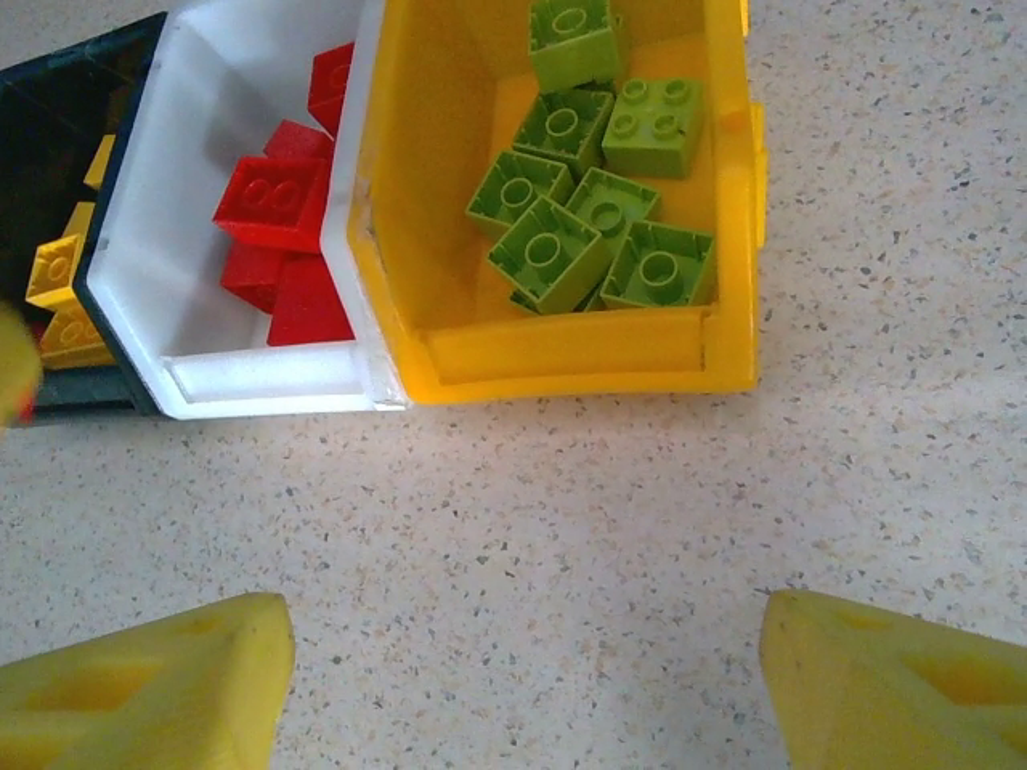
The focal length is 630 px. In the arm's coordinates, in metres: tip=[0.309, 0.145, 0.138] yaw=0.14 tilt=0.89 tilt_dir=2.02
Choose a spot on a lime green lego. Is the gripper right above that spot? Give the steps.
Lime green lego: pixel (519, 177)
Going straight down, the gripper lands at: (662, 631)
Offset right in the image ≈ -0.037 m
Offset up in the image ≈ 0.173 m
Image right, in the arm's axes = (cos(yaw), sin(yaw)) = (cos(0.14), sin(0.14)) = (0.990, 0.140)
Image up, in the arm's axes = (-sin(yaw), cos(yaw)) = (-0.140, 0.990)
Move = offset right × image right + offset up × image up = -0.037 × (0.990, 0.140) + 0.173 × (-0.140, 0.990) = (-0.061, 0.166) m
New position = tip + move = (0.309, 0.145) + (-0.061, 0.166) = (0.248, 0.311) m
Distance to move = √((-0.061)² + 0.166²) = 0.177 m
Lined up (within 0.02 m)? 0.177 ≥ 0.02, so no
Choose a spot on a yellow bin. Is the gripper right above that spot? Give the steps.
Yellow bin: pixel (454, 89)
Going straight down, the gripper lands at: (662, 631)
Offset right in the image ≈ -0.057 m
Offset up in the image ≈ 0.207 m
Image right, in the arm's axes = (cos(yaw), sin(yaw)) = (cos(0.14), sin(0.14)) = (0.990, 0.140)
Image up, in the arm's axes = (-sin(yaw), cos(yaw)) = (-0.140, 0.990)
Move = offset right × image right + offset up × image up = -0.057 × (0.990, 0.140) + 0.207 × (-0.140, 0.990) = (-0.085, 0.197) m
New position = tip + move = (0.309, 0.145) + (-0.085, 0.197) = (0.224, 0.342) m
Distance to move = √((-0.085)² + 0.197²) = 0.215 m
Lined up (within 0.02 m)? 0.215 ≥ 0.02, so no
